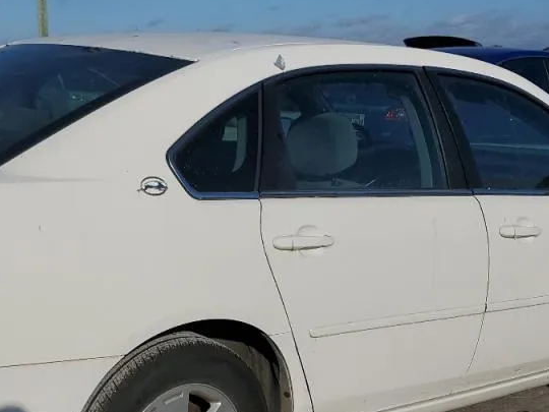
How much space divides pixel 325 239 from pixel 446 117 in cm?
90

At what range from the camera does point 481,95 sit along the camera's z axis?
4.40 meters

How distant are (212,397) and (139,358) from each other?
0.32 metres

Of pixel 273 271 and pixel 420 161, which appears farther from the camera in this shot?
pixel 420 161

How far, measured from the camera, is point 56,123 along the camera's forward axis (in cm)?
323

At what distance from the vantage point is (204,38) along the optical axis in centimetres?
402

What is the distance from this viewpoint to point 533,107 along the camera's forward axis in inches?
182

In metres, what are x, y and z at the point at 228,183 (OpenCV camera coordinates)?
(-0.14, -0.07, 3.39)

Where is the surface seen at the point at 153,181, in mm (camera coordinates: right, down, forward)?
(-346, -69, 3178)

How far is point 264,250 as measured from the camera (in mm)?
3383

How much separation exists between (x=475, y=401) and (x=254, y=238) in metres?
1.42

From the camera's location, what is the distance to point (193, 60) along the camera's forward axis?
355cm

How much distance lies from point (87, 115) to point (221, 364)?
83 centimetres

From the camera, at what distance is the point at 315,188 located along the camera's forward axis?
3.63 m

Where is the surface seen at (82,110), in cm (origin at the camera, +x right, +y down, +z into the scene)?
(-56, -28, 329)

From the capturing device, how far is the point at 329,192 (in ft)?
11.9

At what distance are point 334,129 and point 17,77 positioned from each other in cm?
108

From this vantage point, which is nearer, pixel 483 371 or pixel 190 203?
pixel 190 203

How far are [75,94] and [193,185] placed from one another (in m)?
0.50

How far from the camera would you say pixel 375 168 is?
3896 millimetres

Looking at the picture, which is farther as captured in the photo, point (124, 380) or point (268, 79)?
point (268, 79)
